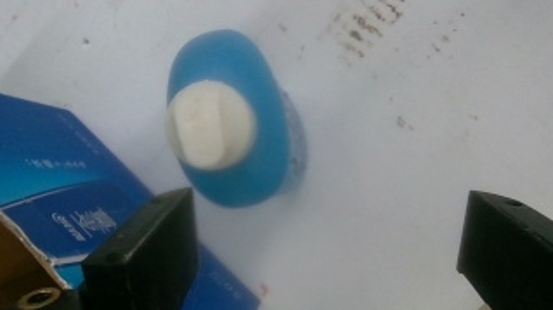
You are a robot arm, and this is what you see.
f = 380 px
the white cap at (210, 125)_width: 3.2 cm
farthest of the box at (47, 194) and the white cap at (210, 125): The box
